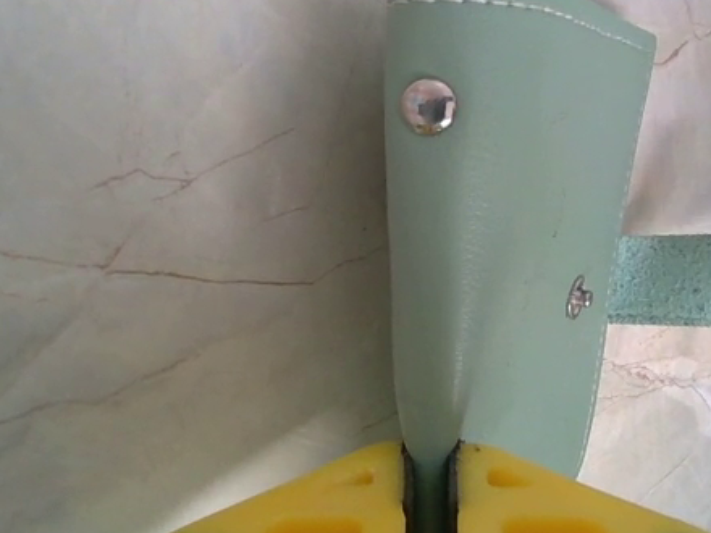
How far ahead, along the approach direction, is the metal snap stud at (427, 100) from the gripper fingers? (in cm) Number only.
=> 0.8
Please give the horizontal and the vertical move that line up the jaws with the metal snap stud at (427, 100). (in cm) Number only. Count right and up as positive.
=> [-0.1, 5.4]
